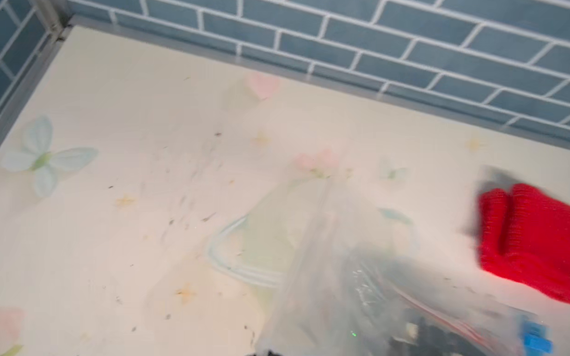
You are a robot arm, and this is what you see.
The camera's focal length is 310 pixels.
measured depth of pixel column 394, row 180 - 46 centimeters.
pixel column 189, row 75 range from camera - 47 centimeters.
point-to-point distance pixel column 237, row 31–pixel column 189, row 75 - 10 centimeters.
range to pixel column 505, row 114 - 53 centimeters.
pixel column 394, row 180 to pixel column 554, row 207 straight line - 20 centimeters.
